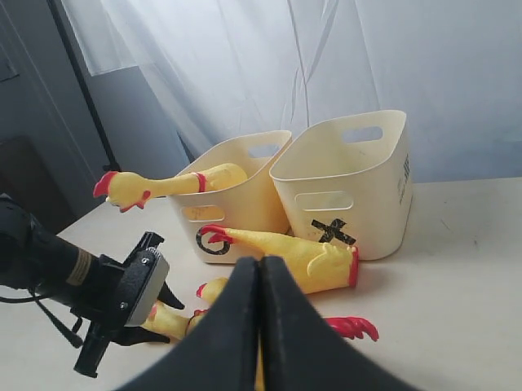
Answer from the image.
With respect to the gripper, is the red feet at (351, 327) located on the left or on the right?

right

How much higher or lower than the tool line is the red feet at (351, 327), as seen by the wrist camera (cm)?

17.8cm down

